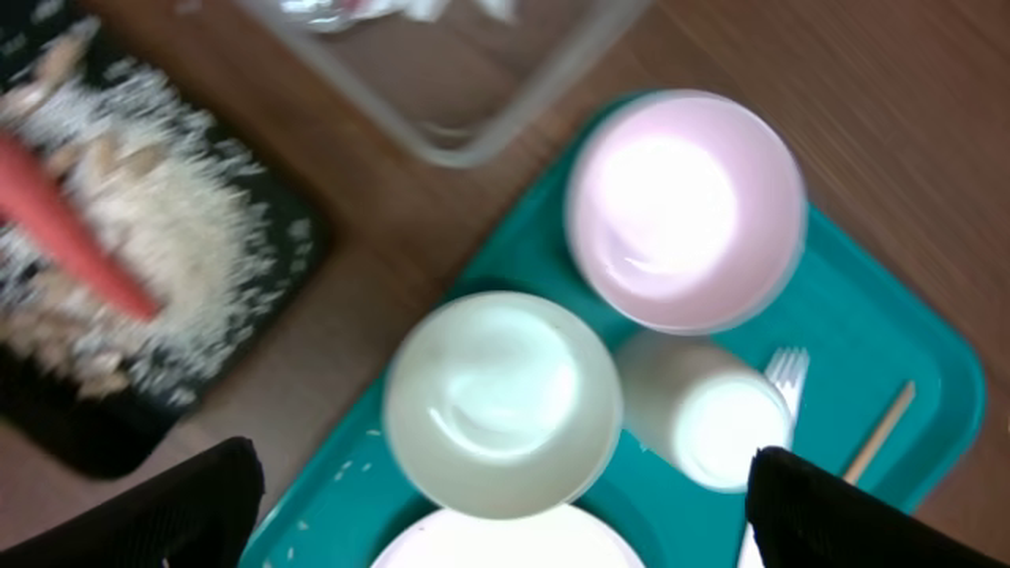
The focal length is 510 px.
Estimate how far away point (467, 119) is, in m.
0.295
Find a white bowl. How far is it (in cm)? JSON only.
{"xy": [502, 385], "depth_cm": 29.8}
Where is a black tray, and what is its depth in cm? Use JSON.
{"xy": [103, 434], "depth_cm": 28.5}
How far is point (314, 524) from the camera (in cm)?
30.7
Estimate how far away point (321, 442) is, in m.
0.307
